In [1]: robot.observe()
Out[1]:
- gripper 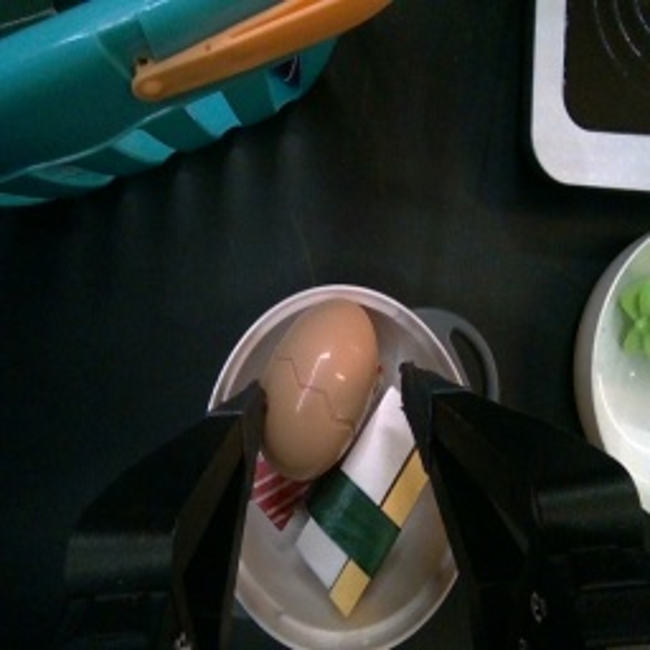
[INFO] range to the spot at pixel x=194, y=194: 8.3 inches.
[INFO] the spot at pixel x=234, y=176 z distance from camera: 8.3 inches.
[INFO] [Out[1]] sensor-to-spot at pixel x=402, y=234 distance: 8.2 inches.
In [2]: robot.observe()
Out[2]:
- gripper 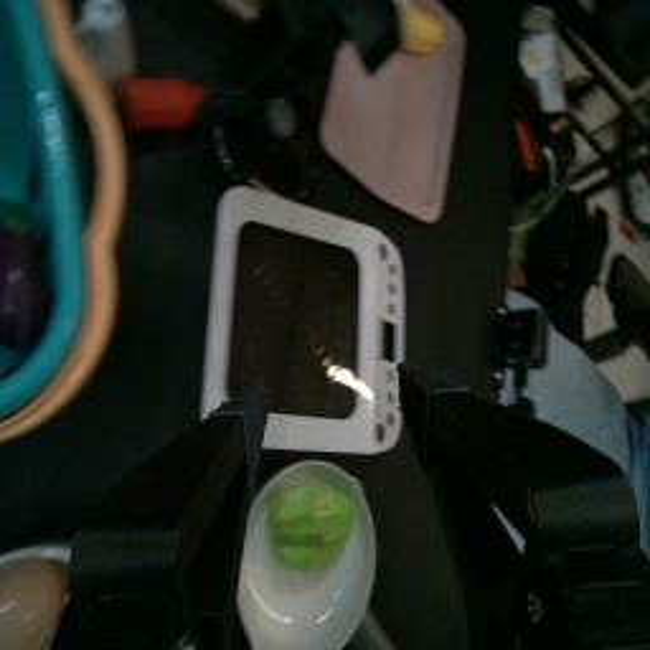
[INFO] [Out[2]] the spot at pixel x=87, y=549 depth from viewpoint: 2.7 inches.
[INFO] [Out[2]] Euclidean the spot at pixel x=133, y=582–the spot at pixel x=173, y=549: 0.3 inches.
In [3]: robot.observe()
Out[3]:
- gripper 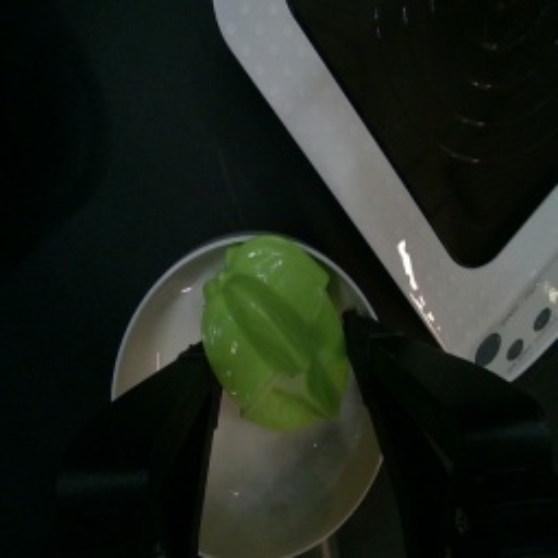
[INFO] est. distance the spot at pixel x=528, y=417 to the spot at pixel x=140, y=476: 3.2 inches.
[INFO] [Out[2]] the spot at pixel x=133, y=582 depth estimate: 2.7 inches.
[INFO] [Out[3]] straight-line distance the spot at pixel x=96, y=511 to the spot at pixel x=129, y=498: 0.3 inches.
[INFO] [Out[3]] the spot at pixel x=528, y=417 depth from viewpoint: 2.9 inches.
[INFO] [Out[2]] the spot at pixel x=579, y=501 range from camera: 2.8 inches.
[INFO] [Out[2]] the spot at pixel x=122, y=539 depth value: 2.7 inches.
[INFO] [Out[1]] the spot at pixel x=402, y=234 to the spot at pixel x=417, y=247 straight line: 0.4 inches.
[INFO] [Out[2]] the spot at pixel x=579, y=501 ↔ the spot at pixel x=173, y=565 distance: 2.9 inches.
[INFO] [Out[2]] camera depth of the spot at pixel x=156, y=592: 2.7 inches.
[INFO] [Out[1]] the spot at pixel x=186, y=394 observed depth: 8.3 inches.
